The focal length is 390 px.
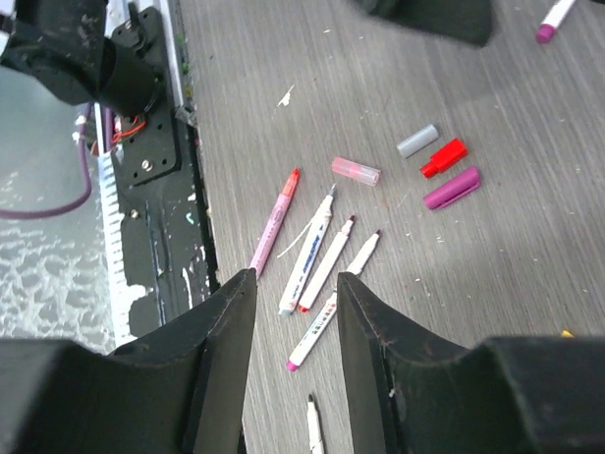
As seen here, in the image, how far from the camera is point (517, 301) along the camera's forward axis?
0.258 metres

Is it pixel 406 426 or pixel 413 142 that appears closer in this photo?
pixel 406 426

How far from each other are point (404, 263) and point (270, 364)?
0.459 ft

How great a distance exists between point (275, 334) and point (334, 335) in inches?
2.08

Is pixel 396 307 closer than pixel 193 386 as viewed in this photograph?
No

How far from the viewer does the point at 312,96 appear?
1.128 feet

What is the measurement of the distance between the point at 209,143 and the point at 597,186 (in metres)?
0.320

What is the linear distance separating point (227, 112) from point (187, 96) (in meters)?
0.058

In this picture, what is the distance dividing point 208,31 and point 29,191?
30.8 centimetres

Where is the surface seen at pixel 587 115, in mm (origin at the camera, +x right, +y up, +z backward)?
(191, 75, -257)

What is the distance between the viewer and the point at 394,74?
12.43 inches

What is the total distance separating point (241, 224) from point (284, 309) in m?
0.091

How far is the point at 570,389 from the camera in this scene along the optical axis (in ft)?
0.104

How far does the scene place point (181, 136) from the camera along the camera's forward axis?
15.67 inches

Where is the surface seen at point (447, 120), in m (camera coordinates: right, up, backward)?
(0.110, 0.081, -0.294)

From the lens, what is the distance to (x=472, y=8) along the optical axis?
195 millimetres

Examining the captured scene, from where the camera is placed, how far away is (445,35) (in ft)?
0.651

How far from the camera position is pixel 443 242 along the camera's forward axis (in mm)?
282

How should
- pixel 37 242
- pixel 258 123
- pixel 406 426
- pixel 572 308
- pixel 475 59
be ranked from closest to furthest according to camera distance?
pixel 406 426 → pixel 572 308 → pixel 475 59 → pixel 258 123 → pixel 37 242

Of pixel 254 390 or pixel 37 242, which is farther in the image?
pixel 37 242

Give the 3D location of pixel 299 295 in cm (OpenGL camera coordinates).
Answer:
(-0.3, -5.7, -31.9)

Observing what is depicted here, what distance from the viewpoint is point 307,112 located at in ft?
1.129

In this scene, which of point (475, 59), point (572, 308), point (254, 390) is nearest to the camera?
point (572, 308)
